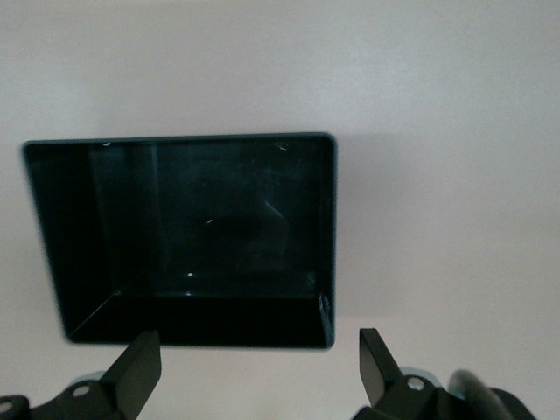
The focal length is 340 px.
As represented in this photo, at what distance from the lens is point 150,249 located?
1.533ft

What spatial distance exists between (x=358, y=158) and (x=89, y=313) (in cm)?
38.9

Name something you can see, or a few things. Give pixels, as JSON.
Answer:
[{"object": "box", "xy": [328, 227]}]

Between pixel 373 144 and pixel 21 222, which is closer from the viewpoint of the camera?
pixel 373 144

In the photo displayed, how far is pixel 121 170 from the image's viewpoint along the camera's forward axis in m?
0.439

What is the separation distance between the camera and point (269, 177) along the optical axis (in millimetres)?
431

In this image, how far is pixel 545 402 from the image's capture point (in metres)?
0.494

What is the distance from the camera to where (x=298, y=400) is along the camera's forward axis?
525mm

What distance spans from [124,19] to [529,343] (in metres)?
0.678

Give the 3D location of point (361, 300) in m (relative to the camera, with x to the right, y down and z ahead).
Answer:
(0.111, 0.124, 0.472)

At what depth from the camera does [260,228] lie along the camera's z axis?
450 mm

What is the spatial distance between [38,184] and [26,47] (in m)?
0.185

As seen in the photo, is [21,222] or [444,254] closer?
[444,254]

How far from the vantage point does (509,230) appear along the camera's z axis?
430 millimetres

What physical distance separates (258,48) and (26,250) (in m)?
0.436

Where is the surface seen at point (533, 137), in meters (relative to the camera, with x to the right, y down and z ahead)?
(0.298, -0.087, 0.398)

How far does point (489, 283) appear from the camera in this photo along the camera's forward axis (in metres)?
0.452

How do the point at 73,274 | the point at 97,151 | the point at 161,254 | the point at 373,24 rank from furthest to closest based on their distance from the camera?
the point at 161,254 → the point at 97,151 → the point at 73,274 → the point at 373,24
